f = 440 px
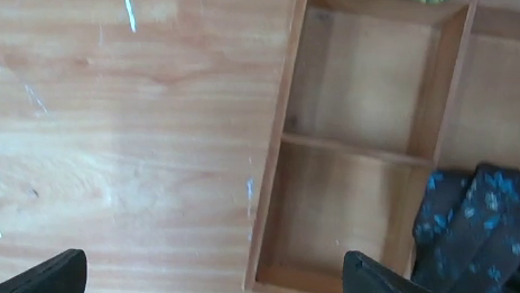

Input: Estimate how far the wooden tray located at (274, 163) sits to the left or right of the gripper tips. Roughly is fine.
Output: Just about 3 centimeters right.
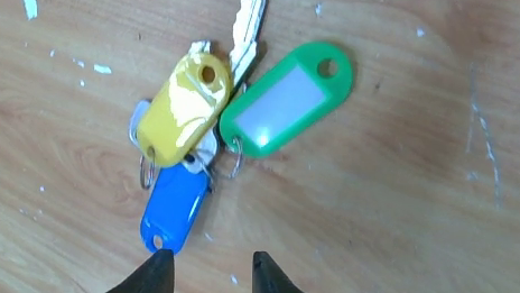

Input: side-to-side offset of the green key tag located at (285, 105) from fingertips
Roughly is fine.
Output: From here, 2 centimeters right.
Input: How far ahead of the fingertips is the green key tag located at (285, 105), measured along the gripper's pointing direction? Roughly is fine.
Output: 3 centimeters or so.
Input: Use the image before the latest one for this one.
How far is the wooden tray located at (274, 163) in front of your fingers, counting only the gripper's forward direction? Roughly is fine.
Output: Approximately 9 centimeters.
